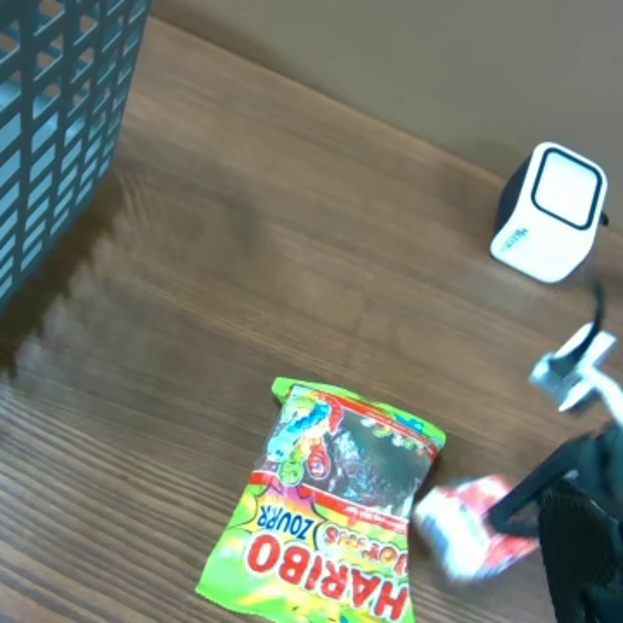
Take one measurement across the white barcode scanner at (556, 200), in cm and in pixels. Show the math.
Physical size ≈ 13.9 cm
Opposite edges: (521, 271), (579, 155)
Apparent size = √((579 - 521)² + (271 - 155)²) = 130 px
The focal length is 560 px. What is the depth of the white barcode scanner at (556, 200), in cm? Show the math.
Depth = focal length · physical size / apparent size = 560 · 13.9 / 130 = 59.9 cm
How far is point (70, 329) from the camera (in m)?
0.42
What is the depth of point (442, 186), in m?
0.66
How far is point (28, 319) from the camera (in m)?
0.42
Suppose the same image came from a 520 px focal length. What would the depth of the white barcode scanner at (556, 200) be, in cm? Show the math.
Depth = focal length · physical size / apparent size = 520 · 13.9 / 130 = 55.6 cm
